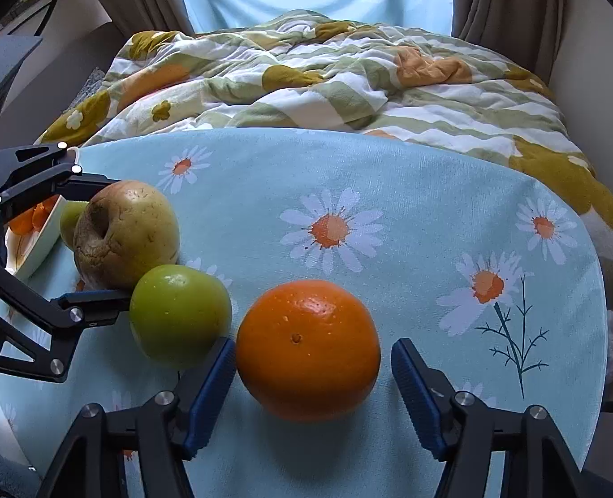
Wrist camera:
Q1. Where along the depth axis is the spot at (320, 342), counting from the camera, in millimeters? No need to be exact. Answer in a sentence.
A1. That's 87 millimeters.

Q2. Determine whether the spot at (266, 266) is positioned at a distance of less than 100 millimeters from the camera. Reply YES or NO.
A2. NO.

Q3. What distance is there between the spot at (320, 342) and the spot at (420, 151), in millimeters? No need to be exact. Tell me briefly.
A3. Around 165 millimeters, point to point.

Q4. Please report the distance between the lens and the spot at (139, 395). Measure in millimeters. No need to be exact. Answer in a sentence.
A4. That's 131 millimeters.

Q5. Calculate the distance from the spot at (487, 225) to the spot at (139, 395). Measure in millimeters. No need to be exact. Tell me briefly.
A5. ~246 millimeters

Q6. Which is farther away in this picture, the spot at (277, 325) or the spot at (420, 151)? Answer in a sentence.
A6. My answer is the spot at (420, 151).

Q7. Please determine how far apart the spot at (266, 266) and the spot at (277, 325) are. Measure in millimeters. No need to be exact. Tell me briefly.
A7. Roughly 69 millimeters in a straight line.

